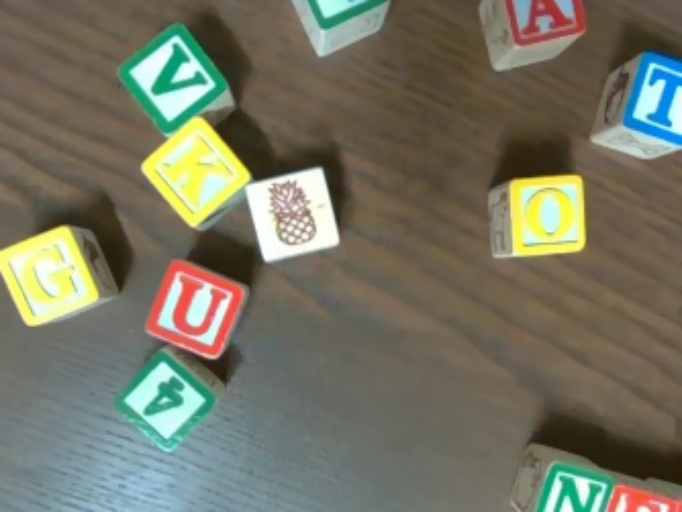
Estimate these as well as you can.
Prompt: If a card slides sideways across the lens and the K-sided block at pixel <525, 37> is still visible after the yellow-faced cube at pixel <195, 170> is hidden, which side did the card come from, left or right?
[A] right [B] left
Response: B

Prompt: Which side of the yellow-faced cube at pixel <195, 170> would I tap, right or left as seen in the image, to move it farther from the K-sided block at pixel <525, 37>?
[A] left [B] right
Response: B

